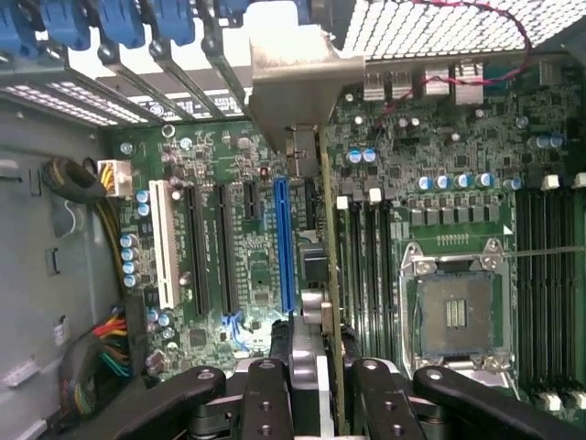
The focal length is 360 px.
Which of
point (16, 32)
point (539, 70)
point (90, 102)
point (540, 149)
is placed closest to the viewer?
point (16, 32)

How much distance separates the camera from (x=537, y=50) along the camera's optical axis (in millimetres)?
206

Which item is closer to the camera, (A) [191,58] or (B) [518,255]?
(A) [191,58]

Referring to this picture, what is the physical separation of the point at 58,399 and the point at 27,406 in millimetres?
20

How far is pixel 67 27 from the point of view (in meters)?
0.13

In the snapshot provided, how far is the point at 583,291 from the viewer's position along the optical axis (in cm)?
24.8

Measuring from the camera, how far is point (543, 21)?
170mm

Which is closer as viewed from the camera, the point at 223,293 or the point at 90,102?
the point at 90,102

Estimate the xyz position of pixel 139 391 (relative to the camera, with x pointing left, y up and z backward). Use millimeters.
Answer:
(95, -105, -223)

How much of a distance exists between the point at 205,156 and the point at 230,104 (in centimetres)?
4.8

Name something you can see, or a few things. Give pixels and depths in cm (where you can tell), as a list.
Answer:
- CPU socket [453, 311]: 24.9 cm
- gpu [328, 239]

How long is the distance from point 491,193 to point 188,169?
20.8 centimetres

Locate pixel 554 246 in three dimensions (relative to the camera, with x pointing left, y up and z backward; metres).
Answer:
(-0.179, -0.015, -0.243)

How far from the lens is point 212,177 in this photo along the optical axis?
9.75 inches

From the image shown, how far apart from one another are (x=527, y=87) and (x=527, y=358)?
0.602 feet

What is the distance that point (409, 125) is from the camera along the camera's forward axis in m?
0.24

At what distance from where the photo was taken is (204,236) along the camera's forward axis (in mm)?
249

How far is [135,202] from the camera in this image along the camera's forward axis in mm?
250
